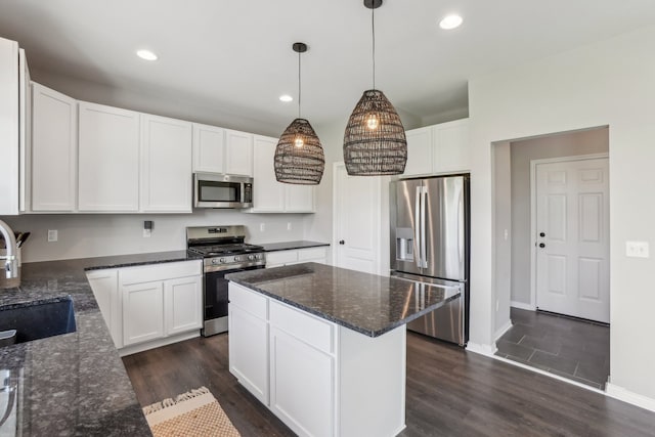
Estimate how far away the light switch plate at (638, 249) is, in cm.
228.5
